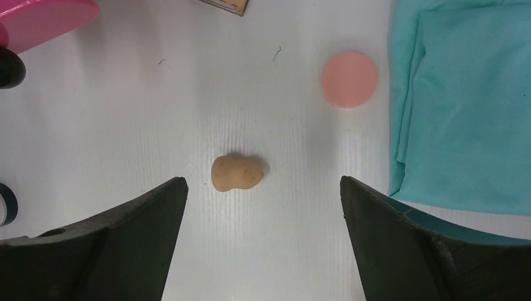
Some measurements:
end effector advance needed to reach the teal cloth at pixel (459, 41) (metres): 0.15
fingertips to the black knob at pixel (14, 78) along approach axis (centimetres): 8
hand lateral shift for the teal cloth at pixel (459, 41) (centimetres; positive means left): -18
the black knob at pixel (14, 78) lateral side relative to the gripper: left
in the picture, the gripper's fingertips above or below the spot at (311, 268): above
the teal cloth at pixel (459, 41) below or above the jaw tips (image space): above
